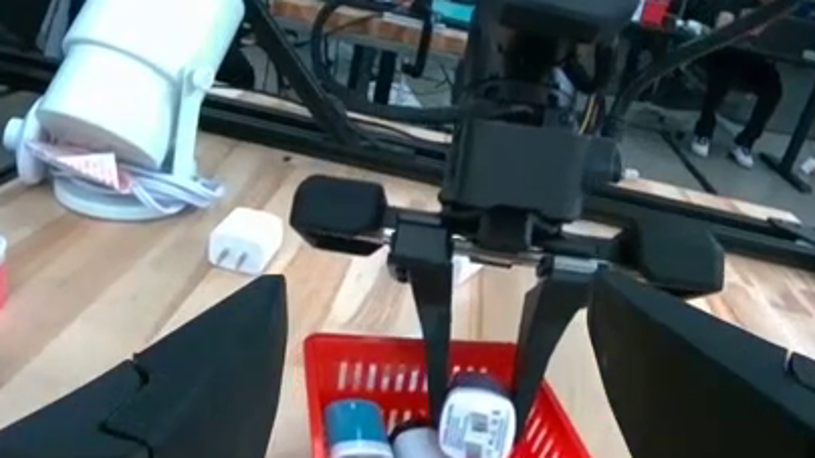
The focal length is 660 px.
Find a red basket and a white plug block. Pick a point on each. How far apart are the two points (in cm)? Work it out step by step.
Red basket: pixel (362, 366), depth ≈ 31.7 cm
White plug block: pixel (245, 241), depth ≈ 44.6 cm
Gap in the image plane ≈ 9.9 cm
Depth gap = 44.6 − 31.7 = 12.9 cm
Total distance = √(gap in the image plane² + depth gap²) = √(9.9² + 12.9²) = 16.3 cm
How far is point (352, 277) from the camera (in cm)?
47.6
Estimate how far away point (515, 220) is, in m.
0.277
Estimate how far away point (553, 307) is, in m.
0.280
